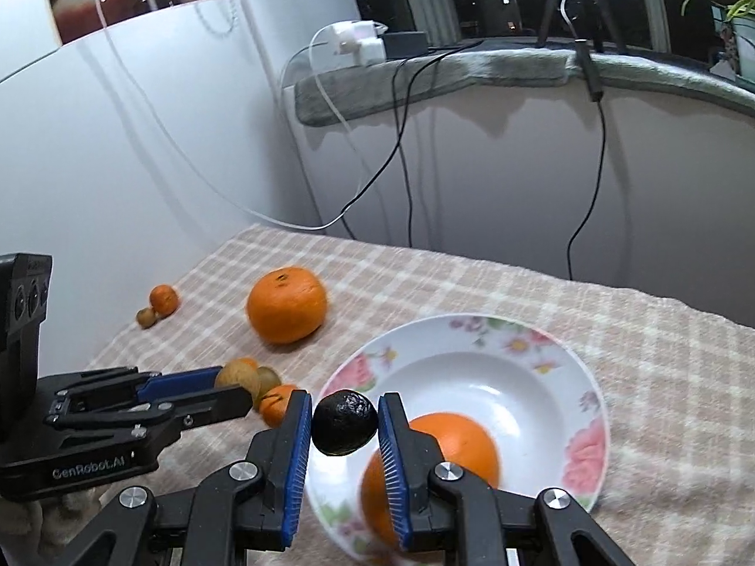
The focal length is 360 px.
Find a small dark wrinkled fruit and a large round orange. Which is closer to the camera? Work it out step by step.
Small dark wrinkled fruit: pixel (345, 416), depth ≈ 11.7 cm
Large round orange: pixel (287, 304), depth ≈ 30.2 cm
Comparison: 11.7 < 30.2
Closer: small dark wrinkled fruit
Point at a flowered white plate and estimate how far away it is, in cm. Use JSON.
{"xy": [496, 370], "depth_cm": 22.8}
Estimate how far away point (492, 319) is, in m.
0.24
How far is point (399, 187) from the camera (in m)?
0.54
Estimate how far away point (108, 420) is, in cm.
13.7
